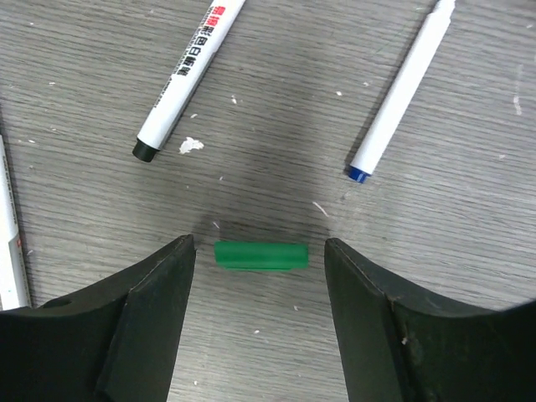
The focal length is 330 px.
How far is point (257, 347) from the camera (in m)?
0.167
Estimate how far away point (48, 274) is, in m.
0.158
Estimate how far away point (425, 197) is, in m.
0.150
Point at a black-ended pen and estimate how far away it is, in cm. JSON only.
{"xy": [188, 70], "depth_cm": 12.8}
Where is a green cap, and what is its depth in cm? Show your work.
Pixel: (260, 255)
Edges: (214, 255), (309, 258)
Apparent size = sqrt((309 - 214)**2 + (258 - 255)**2) = 95 px
True size ~ 4.2 cm
Depth = focal length * true size / apparent size = 330 * 4.2 / 95 = 14.6 cm
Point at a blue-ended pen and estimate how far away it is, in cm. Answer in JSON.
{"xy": [402, 92], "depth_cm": 13.3}
